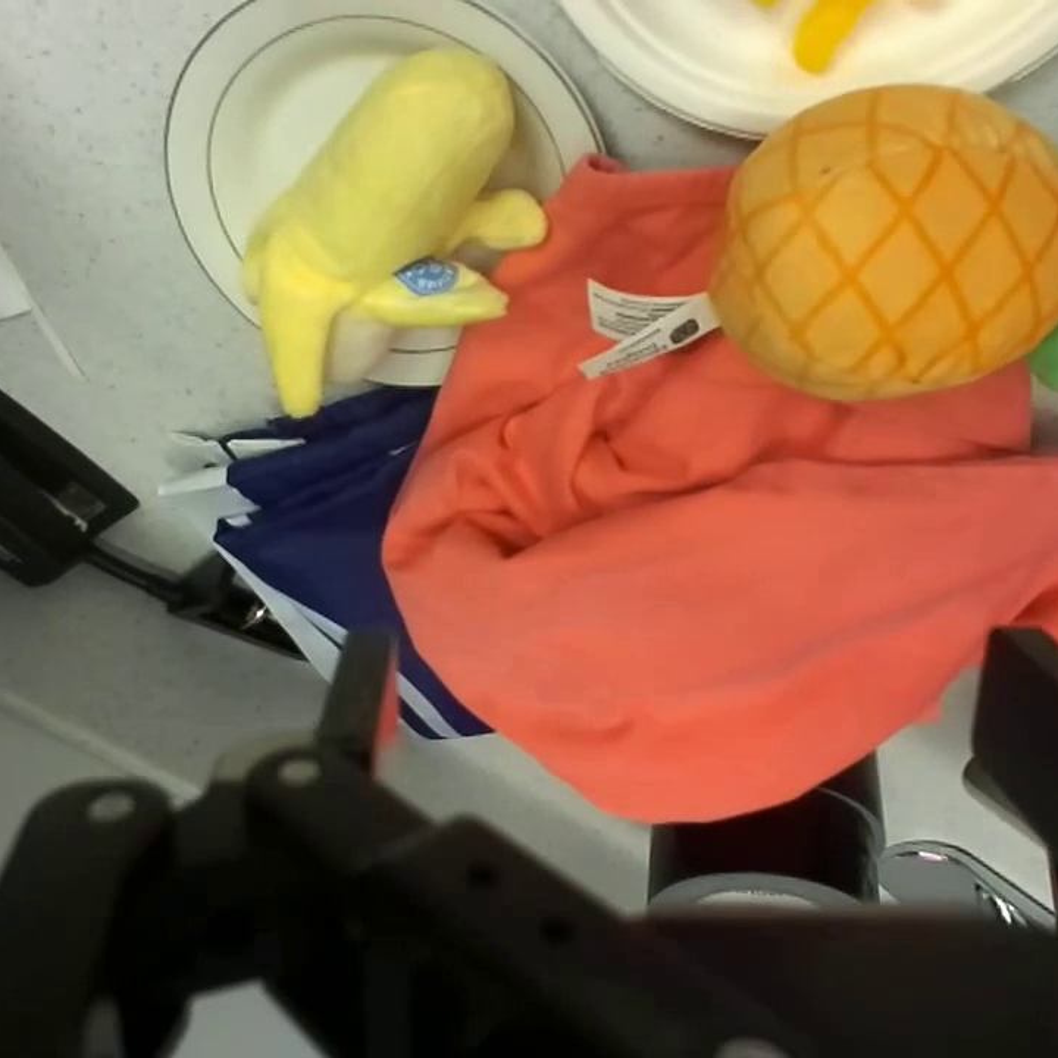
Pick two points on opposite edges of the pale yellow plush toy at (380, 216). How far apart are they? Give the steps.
Real size ≈ 7.2 cm
Edges: (334, 129), (439, 328)
Size in the image = √((439 - 334)² + (328 - 129)²) = 225 px
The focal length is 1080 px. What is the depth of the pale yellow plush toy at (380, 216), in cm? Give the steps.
Distance from the camera = focal length × real size / size in the image = 1080 × 7.2 / 225 = 34.6 cm
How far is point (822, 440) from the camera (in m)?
0.38
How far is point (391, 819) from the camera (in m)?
0.10
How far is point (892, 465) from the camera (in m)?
0.38
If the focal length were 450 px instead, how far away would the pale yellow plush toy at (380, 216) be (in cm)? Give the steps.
Distance from the camera = focal length × real size / size in the image = 450 × 7.2 / 225 = 14.4 cm
